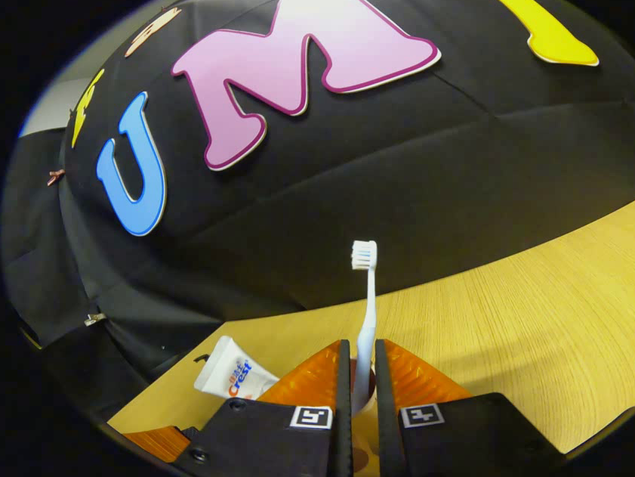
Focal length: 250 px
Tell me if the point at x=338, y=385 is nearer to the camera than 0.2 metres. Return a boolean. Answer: True
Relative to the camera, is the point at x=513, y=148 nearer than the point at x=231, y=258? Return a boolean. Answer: True
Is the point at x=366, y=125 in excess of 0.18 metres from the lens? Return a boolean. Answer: True
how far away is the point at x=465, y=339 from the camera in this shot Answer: 0.190 metres.
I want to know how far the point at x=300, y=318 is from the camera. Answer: 0.466 metres.
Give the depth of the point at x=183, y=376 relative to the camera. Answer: 0.404 metres.
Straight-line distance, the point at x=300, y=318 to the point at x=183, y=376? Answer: 0.339 metres.
